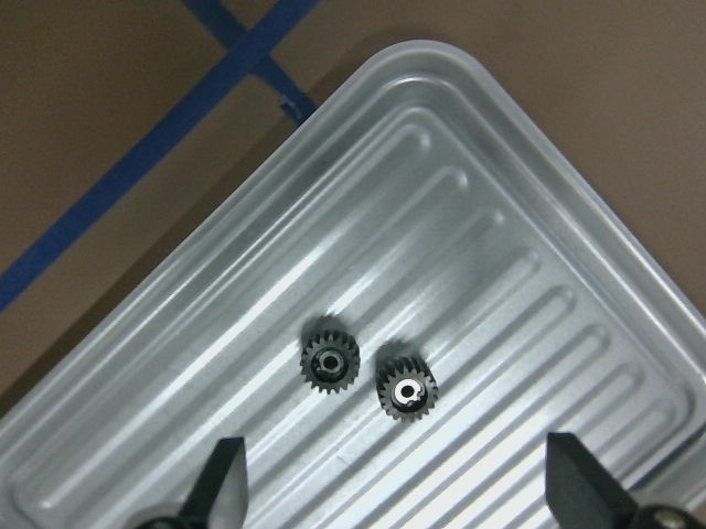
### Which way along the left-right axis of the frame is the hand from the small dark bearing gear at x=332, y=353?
right

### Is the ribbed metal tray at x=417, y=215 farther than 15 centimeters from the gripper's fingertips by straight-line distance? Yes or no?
no

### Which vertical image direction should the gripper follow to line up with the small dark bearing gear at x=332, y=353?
up

